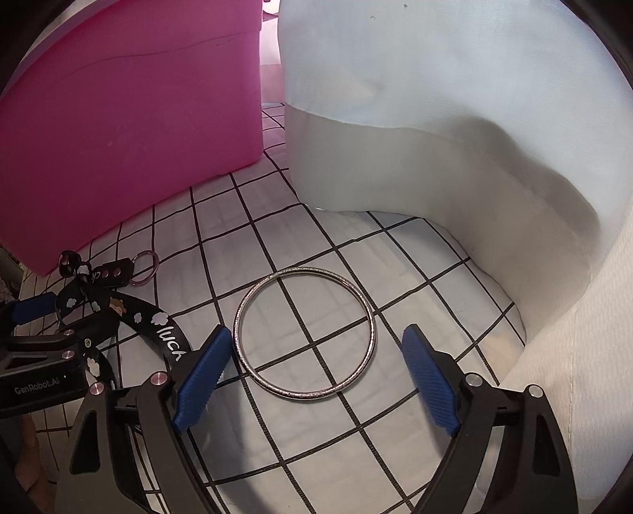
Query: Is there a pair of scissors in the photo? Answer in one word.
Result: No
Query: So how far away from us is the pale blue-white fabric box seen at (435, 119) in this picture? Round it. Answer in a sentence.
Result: From the lens, the pale blue-white fabric box seen at (435, 119) is about 11 centimetres away.
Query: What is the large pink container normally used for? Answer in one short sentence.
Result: It is normally used for storing or holding things.
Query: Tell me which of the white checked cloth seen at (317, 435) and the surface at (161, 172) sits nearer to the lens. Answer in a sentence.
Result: Depth-wise, of the white checked cloth seen at (317, 435) and the surface at (161, 172), the nearer is the white checked cloth seen at (317, 435).
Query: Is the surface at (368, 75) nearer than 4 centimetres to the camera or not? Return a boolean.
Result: false
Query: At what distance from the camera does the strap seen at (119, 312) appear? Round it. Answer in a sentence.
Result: By my estimate, the strap seen at (119, 312) is 12 centimetres from the camera.
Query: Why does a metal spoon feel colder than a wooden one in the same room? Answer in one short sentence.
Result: Metal conducts heat away from your hand faster than wood does.
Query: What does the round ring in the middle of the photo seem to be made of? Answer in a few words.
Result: Shiny, silvery metal
